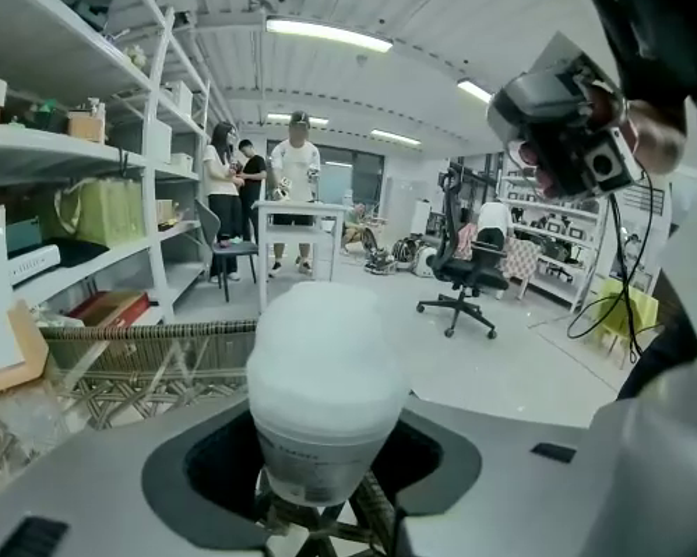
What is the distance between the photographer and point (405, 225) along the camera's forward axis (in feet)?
20.68

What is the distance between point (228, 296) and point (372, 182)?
5.34 metres

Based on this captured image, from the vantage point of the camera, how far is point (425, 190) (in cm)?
605.5

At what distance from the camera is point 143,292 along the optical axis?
85.6cm

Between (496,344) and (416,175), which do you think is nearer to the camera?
(496,344)

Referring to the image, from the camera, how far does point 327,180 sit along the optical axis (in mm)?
5404

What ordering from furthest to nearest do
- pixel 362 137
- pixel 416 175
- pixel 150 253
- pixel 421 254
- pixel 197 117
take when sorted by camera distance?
1. pixel 416 175
2. pixel 362 137
3. pixel 421 254
4. pixel 197 117
5. pixel 150 253

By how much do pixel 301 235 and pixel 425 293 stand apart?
1537 mm

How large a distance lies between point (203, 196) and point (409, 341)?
2141mm

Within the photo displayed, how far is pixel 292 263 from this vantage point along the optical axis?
2672 millimetres

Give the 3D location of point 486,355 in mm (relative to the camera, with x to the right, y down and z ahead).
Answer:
(975, 515, 1316)

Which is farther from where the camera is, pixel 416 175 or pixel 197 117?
pixel 416 175

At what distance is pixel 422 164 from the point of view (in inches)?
225.06

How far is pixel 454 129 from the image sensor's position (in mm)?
4008

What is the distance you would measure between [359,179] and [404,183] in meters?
1.31

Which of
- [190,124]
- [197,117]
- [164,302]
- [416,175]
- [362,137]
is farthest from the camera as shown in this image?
[416,175]

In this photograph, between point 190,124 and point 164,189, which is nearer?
point 190,124

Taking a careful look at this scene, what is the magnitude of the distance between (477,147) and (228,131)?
18.638ft

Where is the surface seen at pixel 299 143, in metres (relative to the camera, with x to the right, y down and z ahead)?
(-0.432, -1.312, 1.809)

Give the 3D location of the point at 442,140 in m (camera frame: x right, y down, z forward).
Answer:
(2.301, -3.284, 4.483)

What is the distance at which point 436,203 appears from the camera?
248.12 inches

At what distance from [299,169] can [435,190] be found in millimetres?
5479

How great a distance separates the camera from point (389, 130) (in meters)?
4.40
